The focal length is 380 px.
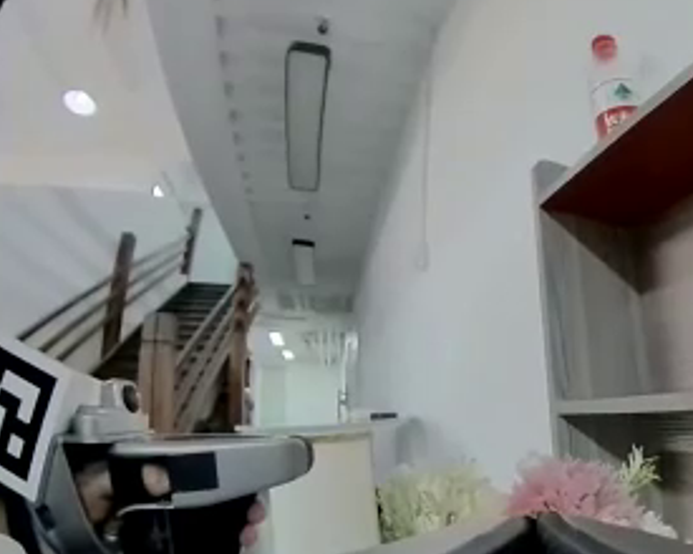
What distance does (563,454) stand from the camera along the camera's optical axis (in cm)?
28.1

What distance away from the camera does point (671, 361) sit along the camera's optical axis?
287 millimetres

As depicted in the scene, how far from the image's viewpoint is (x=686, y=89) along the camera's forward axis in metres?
0.182

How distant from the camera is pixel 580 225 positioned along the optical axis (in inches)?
14.41

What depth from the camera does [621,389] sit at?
0.305 metres

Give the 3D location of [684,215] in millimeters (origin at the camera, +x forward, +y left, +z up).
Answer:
(289, -338, 78)

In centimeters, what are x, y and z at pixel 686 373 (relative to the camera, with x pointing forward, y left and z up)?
(26.5, -32.9, -9.6)

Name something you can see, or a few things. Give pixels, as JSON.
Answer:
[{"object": "flowers", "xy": [568, 492]}]

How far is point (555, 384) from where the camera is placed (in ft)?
1.001

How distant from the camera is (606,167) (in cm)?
28.3

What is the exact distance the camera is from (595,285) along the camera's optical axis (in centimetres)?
34.5
